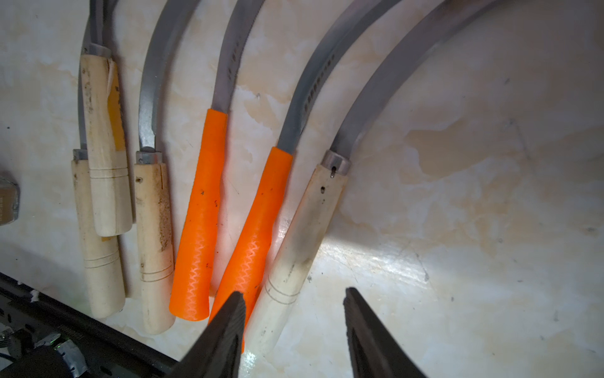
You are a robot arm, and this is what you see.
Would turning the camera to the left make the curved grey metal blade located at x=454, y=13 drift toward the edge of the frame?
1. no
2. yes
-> 2. yes
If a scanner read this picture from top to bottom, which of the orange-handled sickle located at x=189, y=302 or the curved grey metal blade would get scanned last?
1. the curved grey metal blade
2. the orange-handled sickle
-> 2. the orange-handled sickle
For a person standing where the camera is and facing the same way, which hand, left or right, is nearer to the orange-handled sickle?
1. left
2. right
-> 1. left
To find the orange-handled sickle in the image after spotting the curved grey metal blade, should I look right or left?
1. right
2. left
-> 2. left
